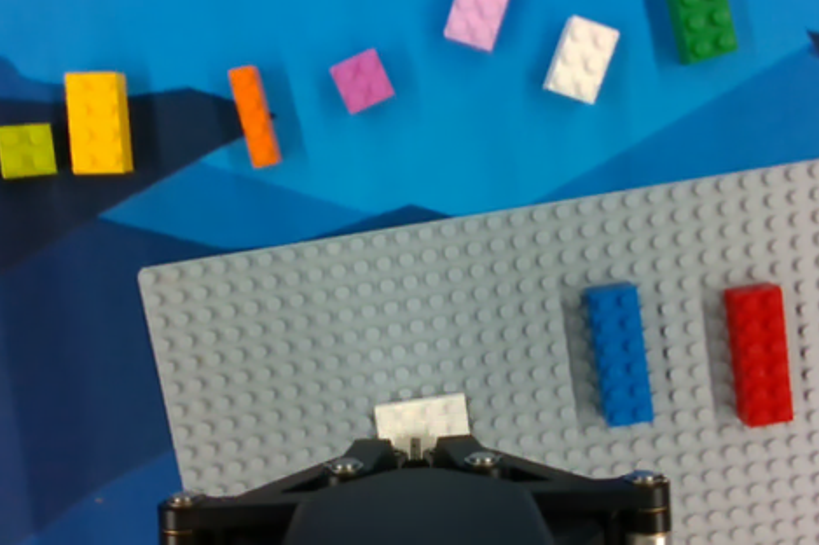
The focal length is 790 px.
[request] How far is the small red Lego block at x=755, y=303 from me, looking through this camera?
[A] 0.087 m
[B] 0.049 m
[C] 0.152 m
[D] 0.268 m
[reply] D
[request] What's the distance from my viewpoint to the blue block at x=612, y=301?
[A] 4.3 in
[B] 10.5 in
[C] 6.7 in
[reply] B
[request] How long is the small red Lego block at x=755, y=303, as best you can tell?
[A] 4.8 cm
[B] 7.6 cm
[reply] A
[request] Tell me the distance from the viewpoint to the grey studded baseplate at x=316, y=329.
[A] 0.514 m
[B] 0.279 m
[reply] B
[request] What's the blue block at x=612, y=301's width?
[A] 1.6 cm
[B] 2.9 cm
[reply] A
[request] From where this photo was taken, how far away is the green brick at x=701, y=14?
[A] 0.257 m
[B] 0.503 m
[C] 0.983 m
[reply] A
